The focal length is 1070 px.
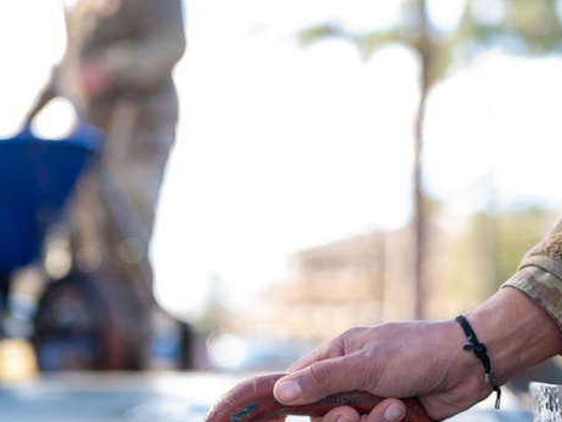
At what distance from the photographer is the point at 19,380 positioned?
5.22 metres

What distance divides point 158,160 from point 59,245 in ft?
2.37

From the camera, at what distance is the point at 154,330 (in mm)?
6028

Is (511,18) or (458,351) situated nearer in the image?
(458,351)

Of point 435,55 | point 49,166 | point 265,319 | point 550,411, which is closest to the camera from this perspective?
point 550,411

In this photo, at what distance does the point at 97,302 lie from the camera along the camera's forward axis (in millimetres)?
5637

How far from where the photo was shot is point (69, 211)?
5.85 metres

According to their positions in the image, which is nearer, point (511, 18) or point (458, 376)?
point (458, 376)

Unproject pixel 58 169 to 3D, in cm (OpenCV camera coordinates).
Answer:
(-116, -22, 573)

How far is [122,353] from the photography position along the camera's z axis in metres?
5.64

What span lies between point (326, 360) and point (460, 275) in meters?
30.3

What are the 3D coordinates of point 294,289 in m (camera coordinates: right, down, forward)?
(0.42, 2.34, 32.05)

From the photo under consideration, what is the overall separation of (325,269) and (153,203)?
2682cm

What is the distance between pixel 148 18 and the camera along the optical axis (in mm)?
5993

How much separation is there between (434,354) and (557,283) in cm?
20

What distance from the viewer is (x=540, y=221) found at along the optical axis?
24402 mm

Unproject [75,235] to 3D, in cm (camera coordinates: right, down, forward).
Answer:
(-119, 15, 638)

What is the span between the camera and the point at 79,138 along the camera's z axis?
573cm

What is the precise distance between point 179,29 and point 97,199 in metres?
1.04

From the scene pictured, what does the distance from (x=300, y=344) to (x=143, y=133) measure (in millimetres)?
6584

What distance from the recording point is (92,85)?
19.9ft

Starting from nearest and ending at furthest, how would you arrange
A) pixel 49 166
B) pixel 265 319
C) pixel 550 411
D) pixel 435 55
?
pixel 550 411 < pixel 49 166 < pixel 435 55 < pixel 265 319

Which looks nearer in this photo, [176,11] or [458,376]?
[458,376]
